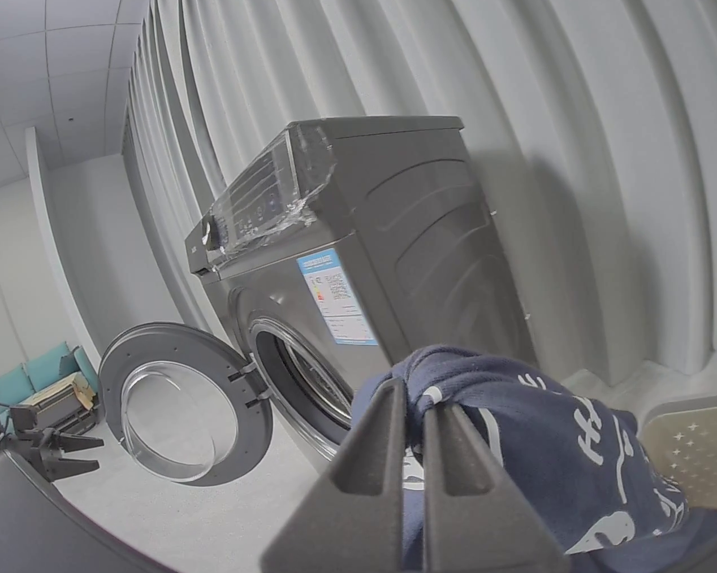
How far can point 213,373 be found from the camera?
2.233ft

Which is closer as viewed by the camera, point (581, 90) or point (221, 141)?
point (581, 90)

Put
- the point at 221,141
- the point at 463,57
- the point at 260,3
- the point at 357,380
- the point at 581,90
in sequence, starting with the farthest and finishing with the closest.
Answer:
1. the point at 221,141
2. the point at 260,3
3. the point at 463,57
4. the point at 581,90
5. the point at 357,380

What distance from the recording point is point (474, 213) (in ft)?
1.611

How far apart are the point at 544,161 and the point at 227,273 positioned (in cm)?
73.6

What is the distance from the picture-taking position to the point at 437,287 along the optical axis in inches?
15.03

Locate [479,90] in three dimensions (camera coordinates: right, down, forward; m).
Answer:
(0.297, -0.489, 0.589)

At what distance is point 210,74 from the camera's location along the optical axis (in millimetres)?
1229

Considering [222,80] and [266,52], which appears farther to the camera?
[222,80]

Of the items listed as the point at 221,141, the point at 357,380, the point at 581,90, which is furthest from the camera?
the point at 221,141

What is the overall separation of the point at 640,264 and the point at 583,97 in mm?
466

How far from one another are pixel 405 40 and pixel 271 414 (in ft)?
3.541

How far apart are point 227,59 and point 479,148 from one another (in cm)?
129.9

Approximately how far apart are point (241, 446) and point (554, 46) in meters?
1.241

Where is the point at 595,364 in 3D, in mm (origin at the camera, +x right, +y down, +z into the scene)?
(703, 274, 723)

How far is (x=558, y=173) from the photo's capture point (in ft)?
1.781

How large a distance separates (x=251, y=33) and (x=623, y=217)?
1579 mm

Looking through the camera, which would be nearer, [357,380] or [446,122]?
[357,380]

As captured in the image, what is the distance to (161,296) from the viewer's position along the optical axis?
12.442 feet

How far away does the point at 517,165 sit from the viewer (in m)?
0.638

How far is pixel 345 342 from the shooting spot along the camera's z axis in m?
0.352

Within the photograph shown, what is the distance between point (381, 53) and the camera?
68.6 centimetres

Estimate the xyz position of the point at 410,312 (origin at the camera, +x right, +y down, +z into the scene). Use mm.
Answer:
(60, 31, 340)
